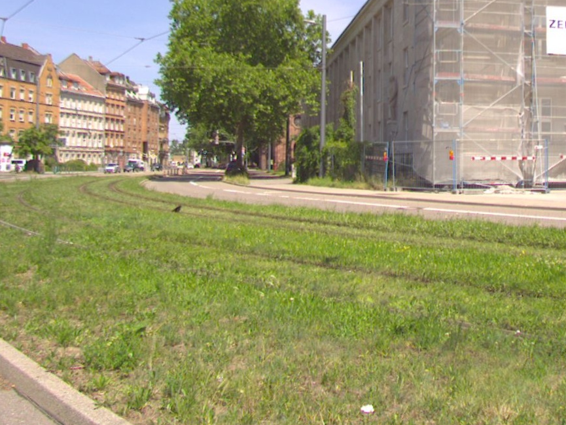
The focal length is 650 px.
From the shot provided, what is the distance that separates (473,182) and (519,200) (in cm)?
520

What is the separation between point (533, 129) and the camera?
24727 mm

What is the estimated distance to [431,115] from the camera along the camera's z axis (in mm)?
24592

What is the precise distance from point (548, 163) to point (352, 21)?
27.3 metres

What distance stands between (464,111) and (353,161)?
9.44m

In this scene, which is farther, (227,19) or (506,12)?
(227,19)

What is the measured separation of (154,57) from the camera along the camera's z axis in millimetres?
49174

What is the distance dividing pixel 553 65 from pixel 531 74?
1.01m

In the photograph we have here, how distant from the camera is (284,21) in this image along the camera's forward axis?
50.0 metres

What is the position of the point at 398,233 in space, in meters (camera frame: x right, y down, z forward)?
(2.30, 0.42, 12.96)

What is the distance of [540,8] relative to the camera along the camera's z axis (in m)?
26.1

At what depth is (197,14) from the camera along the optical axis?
4900 centimetres

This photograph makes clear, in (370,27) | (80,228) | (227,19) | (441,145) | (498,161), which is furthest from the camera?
(227,19)

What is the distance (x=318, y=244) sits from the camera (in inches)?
416

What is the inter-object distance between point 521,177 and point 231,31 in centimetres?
3116

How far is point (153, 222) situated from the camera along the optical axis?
48.7 ft

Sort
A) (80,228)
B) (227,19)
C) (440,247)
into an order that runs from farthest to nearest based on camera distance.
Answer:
(227,19) > (80,228) > (440,247)

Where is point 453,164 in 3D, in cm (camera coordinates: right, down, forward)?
(687, -187, 2578)

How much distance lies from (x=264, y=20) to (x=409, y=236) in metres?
40.7

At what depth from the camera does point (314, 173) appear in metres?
35.9

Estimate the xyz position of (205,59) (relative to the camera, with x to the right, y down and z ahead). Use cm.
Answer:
(-550, -1068, 4755)

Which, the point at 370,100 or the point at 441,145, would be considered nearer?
the point at 441,145

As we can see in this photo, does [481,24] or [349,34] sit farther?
[349,34]
